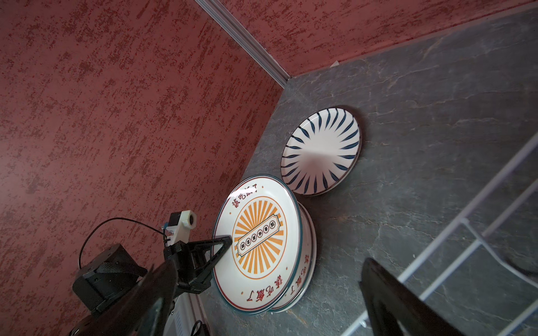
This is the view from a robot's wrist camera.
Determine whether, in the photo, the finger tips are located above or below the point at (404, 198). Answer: Below
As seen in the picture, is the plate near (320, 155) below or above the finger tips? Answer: Above
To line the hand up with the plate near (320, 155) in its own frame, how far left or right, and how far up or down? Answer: 0.124 m right, 0.086 m down
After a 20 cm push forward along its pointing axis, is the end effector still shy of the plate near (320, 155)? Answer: Yes
